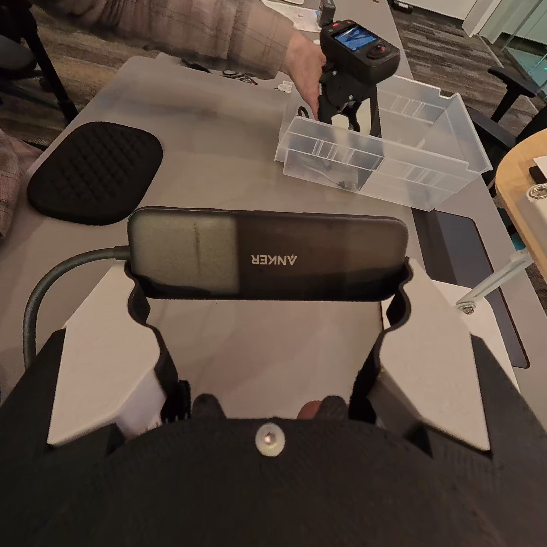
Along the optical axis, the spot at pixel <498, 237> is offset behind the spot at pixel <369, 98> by 6.4 cm.
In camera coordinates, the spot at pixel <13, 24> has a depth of 104.1 cm.
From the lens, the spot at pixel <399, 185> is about 38.8 cm away.
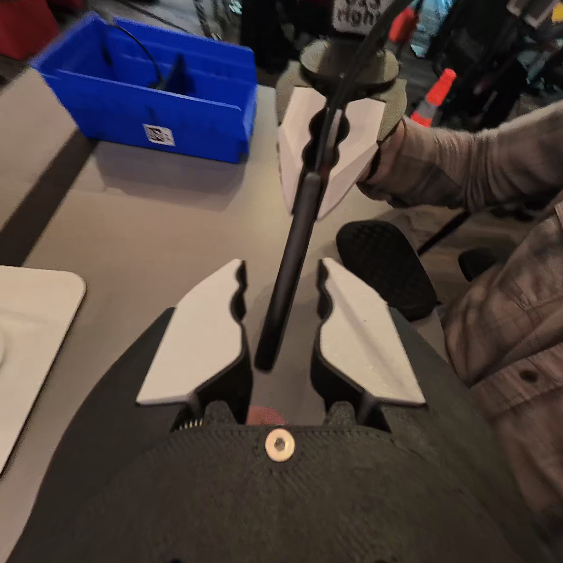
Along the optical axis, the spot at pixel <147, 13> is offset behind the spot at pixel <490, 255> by 196.8 cm.
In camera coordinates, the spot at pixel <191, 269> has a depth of 33.0 cm.
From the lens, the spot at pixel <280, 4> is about 175.5 cm away.
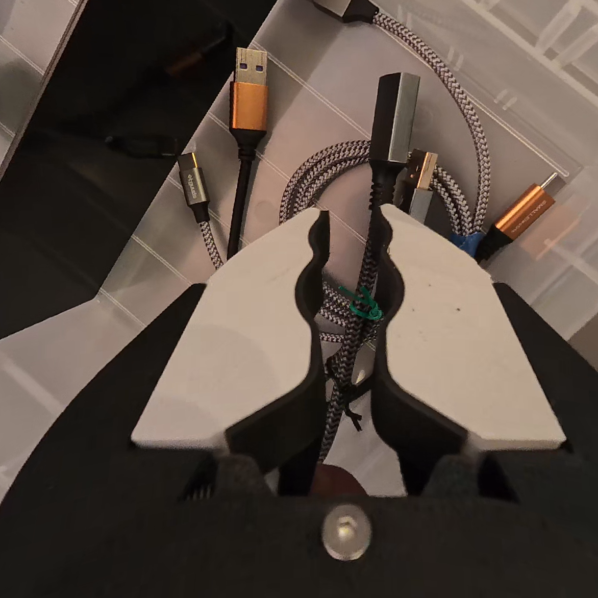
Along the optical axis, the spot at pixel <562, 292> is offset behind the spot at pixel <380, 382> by 3.4 cm.
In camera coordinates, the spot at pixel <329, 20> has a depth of 14.5 cm.
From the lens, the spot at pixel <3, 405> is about 16.7 cm away.
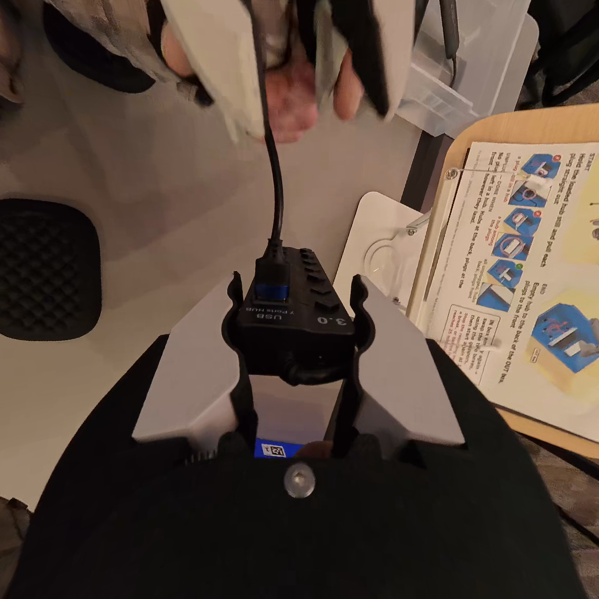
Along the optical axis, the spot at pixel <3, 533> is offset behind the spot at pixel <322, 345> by 105.1 cm.
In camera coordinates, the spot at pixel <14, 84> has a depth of 32.1 cm.
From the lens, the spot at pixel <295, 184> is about 43.1 cm away.
